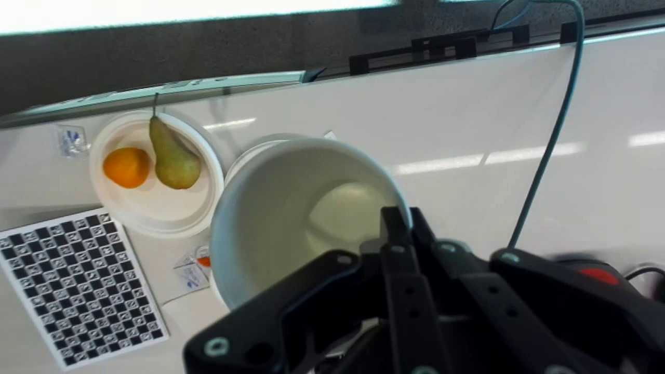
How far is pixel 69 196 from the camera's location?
0.654 metres

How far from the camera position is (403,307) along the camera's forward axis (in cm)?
9.1

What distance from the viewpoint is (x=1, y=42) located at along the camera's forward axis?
4.866 feet

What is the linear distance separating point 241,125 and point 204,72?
1015mm

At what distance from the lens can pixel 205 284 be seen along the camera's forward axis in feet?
2.389

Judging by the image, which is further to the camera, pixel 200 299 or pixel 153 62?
pixel 153 62

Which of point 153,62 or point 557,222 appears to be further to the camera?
point 153,62

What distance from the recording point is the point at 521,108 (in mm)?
574

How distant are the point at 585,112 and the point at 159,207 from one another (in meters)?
0.701

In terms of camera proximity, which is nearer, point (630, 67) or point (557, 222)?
point (630, 67)

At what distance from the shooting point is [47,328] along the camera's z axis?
2.309 feet

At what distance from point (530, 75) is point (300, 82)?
0.341 metres

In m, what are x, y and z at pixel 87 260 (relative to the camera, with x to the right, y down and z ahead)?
(-0.441, 0.126, 0.679)

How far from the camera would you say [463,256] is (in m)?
0.124

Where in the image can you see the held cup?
[280, 218]

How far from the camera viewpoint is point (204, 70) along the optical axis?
1487mm

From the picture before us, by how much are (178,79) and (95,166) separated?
1.006m

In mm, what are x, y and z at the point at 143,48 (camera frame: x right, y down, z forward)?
(-741, -544, 1469)
